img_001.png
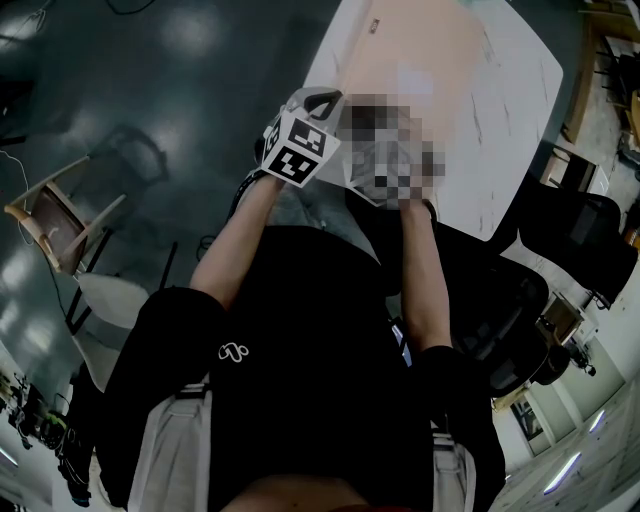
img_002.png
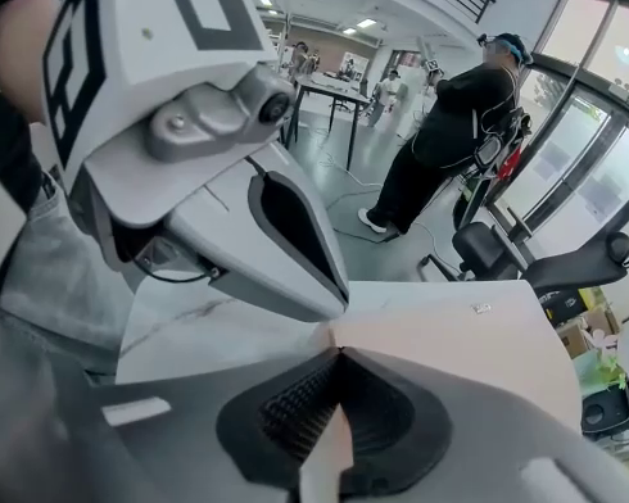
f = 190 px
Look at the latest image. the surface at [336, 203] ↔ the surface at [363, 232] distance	0.36 m.
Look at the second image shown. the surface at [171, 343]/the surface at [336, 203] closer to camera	The surface at [171, 343].
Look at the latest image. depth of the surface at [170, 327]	0.15 m.
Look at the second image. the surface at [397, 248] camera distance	1.38 m.
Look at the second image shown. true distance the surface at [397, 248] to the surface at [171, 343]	1.45 m.
